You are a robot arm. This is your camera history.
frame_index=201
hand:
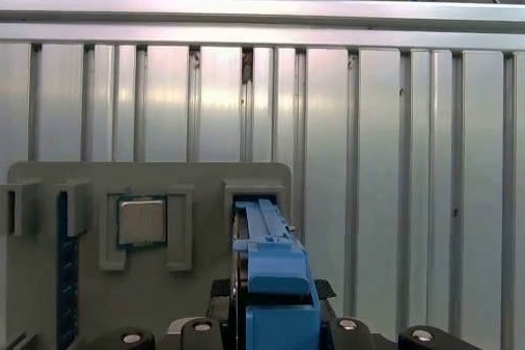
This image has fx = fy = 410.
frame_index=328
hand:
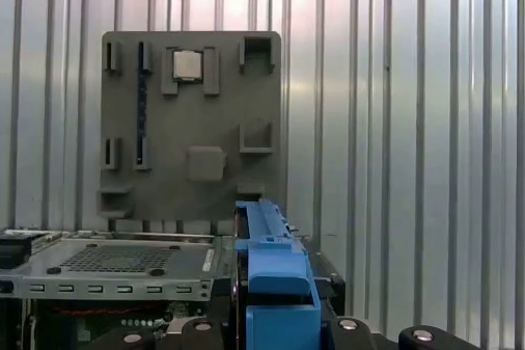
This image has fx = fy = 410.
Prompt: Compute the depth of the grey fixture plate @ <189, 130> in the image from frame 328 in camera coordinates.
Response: Around 18.7 inches

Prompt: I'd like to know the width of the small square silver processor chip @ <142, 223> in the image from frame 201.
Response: Around 1.3 inches

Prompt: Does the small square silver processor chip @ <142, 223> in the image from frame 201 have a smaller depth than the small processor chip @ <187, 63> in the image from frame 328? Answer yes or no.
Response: Yes

